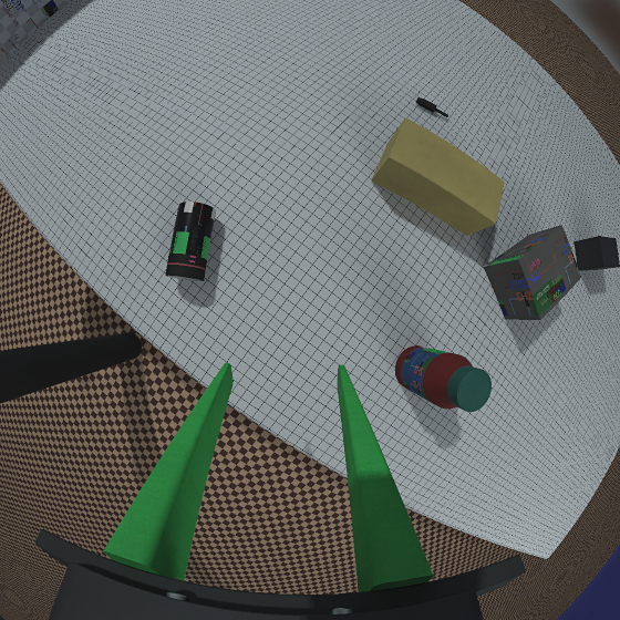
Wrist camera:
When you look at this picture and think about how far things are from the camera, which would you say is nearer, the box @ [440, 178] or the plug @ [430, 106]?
Should be the box.
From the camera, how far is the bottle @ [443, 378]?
192 millimetres from the camera.
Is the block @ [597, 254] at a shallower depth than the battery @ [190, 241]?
no
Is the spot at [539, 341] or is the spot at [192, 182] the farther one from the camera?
I think the spot at [539, 341].
